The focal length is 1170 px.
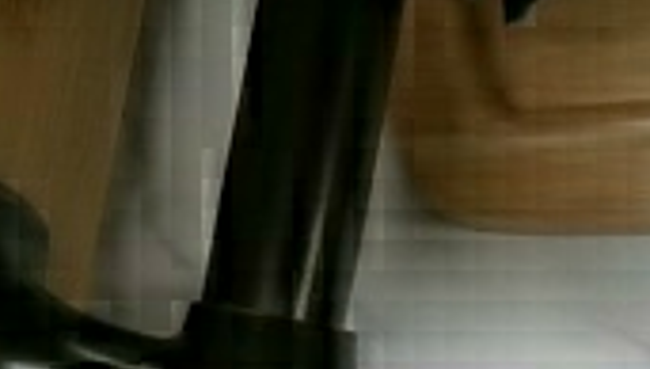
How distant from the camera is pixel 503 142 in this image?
0.777 ft

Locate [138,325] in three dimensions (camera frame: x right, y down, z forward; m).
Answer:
(-0.041, 0.031, 0.259)

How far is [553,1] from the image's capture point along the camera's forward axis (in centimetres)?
24.0

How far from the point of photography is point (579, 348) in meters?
0.246

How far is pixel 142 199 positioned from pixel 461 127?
0.244ft

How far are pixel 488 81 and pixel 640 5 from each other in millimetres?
33

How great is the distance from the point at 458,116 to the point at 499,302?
4.1 centimetres

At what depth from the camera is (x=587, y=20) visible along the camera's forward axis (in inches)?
9.40

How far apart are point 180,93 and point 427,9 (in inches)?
2.38

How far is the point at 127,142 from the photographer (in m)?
0.265

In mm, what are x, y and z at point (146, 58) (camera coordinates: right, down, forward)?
(-41, -29, 267)

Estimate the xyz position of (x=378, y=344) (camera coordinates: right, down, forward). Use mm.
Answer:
(11, 34, 251)

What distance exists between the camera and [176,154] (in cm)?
26.3

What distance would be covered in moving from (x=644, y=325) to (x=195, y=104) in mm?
107

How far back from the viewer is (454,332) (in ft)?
0.817

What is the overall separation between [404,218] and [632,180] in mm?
48

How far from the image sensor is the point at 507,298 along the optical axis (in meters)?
0.248

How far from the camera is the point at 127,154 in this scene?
0.869 ft
